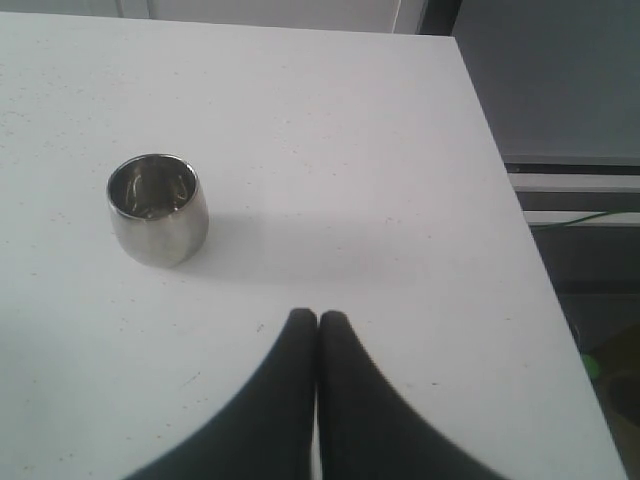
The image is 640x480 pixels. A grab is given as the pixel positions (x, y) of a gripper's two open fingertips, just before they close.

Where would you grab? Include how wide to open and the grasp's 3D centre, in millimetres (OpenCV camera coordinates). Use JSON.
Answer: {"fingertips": [[99, 223], [213, 195]], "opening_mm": 90, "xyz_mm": [-129, -8, 398]}

